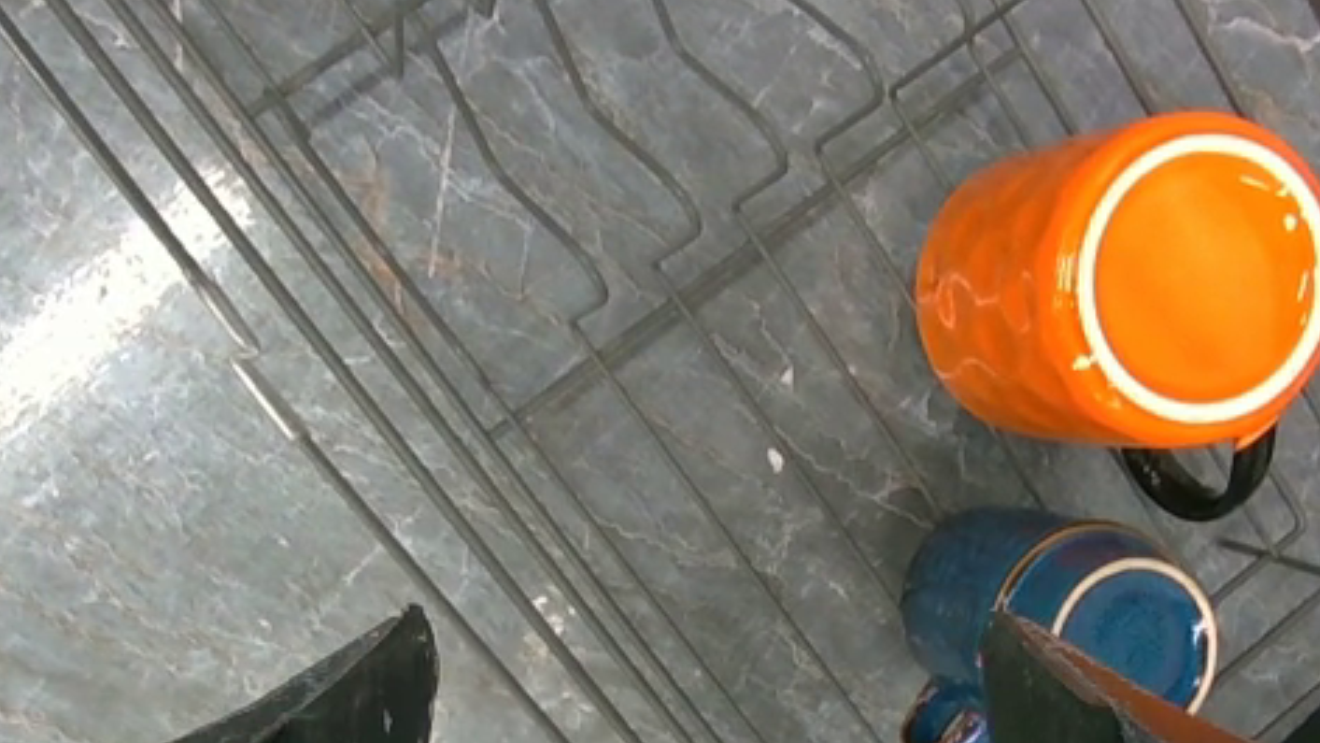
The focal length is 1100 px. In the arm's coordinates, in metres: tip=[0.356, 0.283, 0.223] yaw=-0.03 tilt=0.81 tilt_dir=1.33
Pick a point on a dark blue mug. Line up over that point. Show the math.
Dark blue mug: pixel (1097, 584)
Where the gripper would land: (573, 510)
Offset right in the picture: about 0.122 m
Offset up in the picture: about -0.013 m
Picture right, in the arm's axes = (cos(yaw), sin(yaw)) = (cos(-0.03), sin(-0.03)) = (1.000, -0.030)
Picture up, in the arm's axes = (-sin(yaw), cos(yaw)) = (0.030, 1.000)
Move = offset right * picture right + offset up * picture up = 0.122 * (1.000, -0.030) + (-0.013) * (0.030, 1.000) = (0.122, -0.017) m
Target = tip + move = (0.356, 0.283) + (0.122, -0.017) = (0.478, 0.266) m
Distance to move = sqrt(0.122^2 + (-0.017)^2) = 0.123 m
Lined up before moving (within 0.02 m)? 0.123 >= 0.02, so no
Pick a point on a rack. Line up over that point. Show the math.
Rack: pixel (573, 124)
Where the gripper would land: (573, 510)
Offset right in the picture: about 0.001 m
Offset up in the picture: about 0.120 m
Picture right, in the arm's axes = (cos(yaw), sin(yaw)) = (cos(-0.03), sin(-0.03)) = (1.000, -0.030)
Picture up, in the arm's axes = (-sin(yaw), cos(yaw)) = (0.030, 1.000)
Move = offset right * picture right + offset up * picture up = 0.001 * (1.000, -0.030) + 0.120 * (0.030, 1.000) = (0.005, 0.120) m
Target = tip + move = (0.356, 0.283) + (0.005, 0.120) = (0.361, 0.403) m
Distance to move = sqrt(0.005^2 + 0.120^2) = 0.120 m
Lined up before moving (within 0.02 m)? 0.120 >= 0.02, so no
